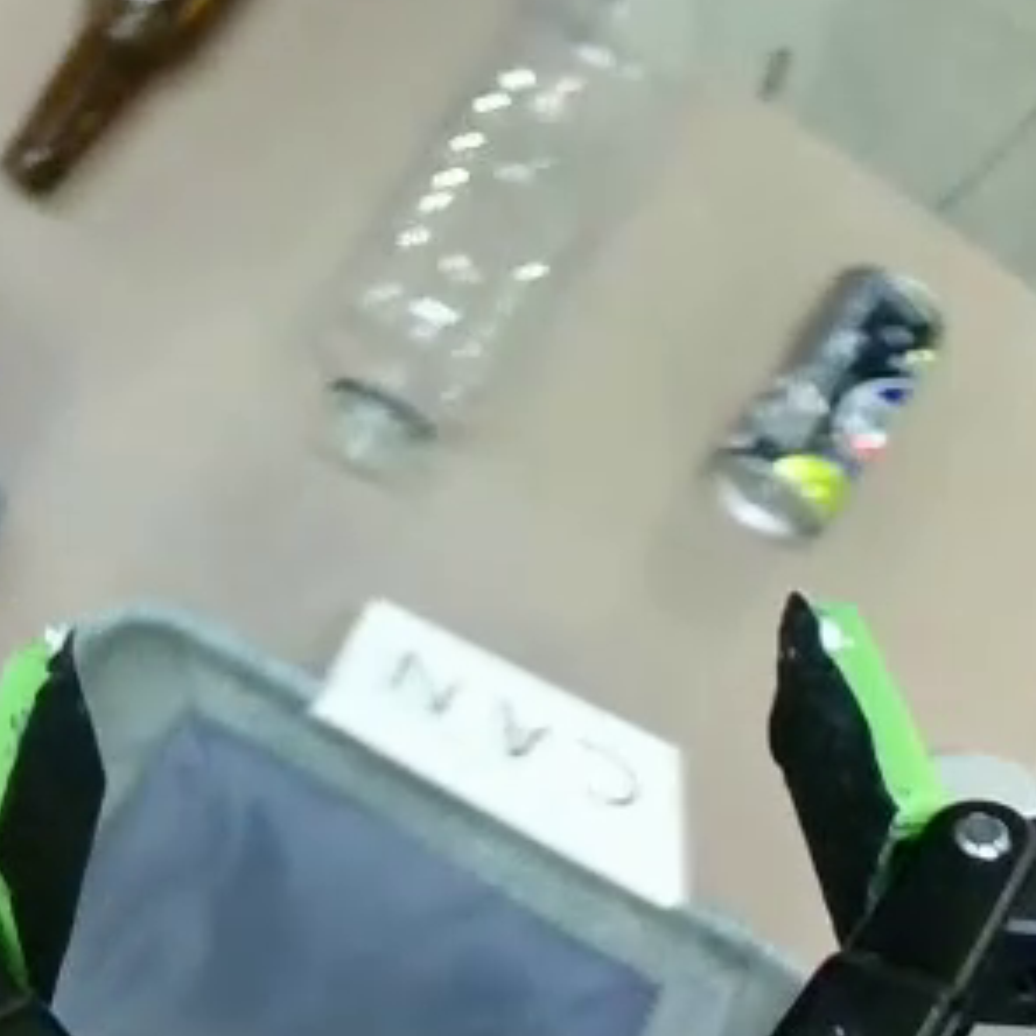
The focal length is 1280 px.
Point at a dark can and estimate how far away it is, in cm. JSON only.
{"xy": [834, 400], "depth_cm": 48.1}
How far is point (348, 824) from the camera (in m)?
0.448
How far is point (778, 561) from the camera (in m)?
0.504
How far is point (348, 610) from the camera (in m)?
0.475
